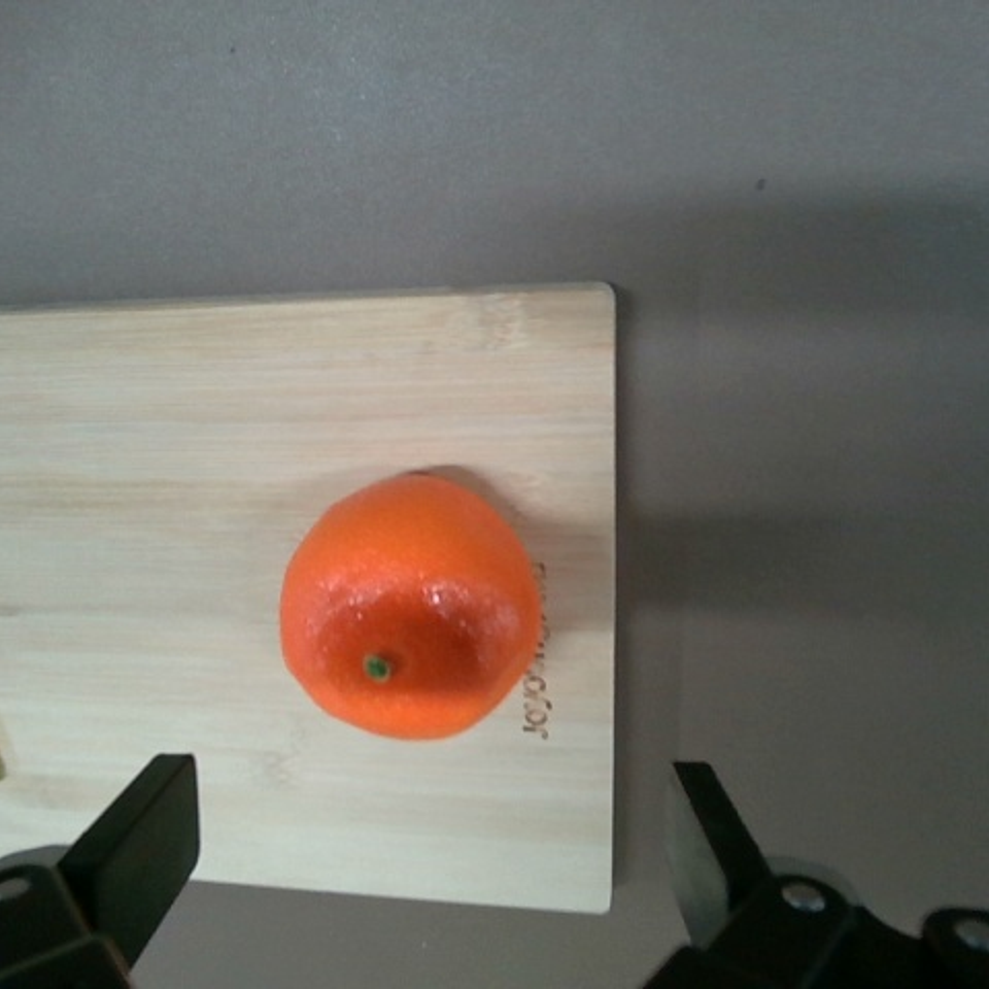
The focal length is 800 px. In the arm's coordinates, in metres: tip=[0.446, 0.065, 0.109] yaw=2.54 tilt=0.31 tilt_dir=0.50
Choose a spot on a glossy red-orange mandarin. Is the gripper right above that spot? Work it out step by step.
Glossy red-orange mandarin: at (415, 604)
Spot straight below the gripper: (472, 668)
Error right in the picture ≈ -0.014 m
Error up in the picture ≈ 0.019 m
Picture right, in the arm's axes = (cos(yaw), sin(yaw)) = (cos(2.54), sin(2.54)) = (-0.824, 0.566)
Picture up, in the arm's axes = (-sin(yaw), cos(yaw)) = (-0.566, -0.824)
Move = error right · picture right + error up · picture up = -0.014 · (-0.824, 0.566) + 0.019 · (-0.566, -0.824) = (0.001, -0.024) m
New position = tip + move = (0.446, 0.065) + (0.001, -0.024) = (0.447, 0.041) m
Length of the move = √(0.001² + (-0.024)²) = 0.024 m
Lined up (within 0.02 m)? 0.024 ≥ 0.02, so no
